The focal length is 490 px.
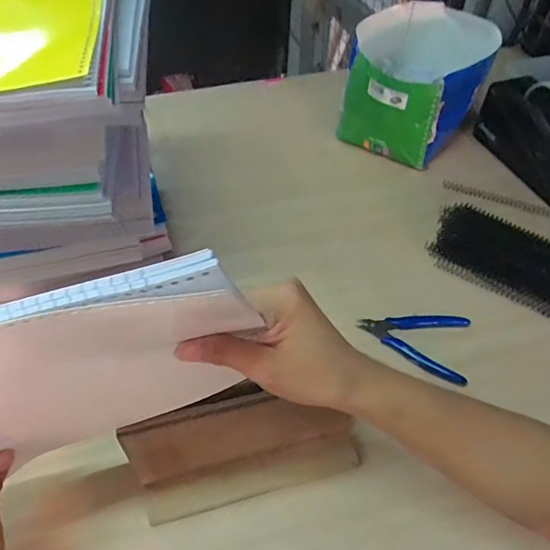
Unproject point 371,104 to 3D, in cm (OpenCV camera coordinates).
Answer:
(14.3, -25.2, 73.4)

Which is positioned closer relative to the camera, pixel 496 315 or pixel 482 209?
pixel 496 315

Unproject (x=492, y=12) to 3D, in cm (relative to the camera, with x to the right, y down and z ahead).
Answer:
(46.3, -55.8, 105.7)

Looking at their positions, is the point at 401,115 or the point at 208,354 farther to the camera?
the point at 401,115

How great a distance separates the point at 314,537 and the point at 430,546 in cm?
10.1

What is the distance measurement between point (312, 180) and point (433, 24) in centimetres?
37.2

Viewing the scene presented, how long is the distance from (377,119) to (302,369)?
0.560 meters

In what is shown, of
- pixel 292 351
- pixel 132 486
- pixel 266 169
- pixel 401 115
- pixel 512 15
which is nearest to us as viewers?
pixel 292 351

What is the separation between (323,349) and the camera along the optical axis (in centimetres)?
28.4

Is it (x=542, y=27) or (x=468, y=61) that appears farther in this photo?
(x=542, y=27)

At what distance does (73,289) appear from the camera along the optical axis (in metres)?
0.189

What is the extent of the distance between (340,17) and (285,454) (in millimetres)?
1853

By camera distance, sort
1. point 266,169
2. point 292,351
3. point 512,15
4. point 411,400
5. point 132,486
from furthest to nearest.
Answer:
1. point 512,15
2. point 266,169
3. point 132,486
4. point 411,400
5. point 292,351

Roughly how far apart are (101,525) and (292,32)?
257.9cm

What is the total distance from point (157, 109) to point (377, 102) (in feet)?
1.283

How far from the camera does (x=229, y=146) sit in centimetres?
81.0

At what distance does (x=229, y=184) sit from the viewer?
0.798 metres

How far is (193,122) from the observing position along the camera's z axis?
2.779ft

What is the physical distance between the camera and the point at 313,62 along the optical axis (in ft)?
7.508

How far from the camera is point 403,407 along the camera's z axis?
0.313 meters

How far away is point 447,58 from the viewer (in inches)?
33.07

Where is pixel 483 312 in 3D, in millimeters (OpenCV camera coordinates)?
(253, 45, 600)

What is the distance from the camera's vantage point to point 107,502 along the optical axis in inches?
17.04
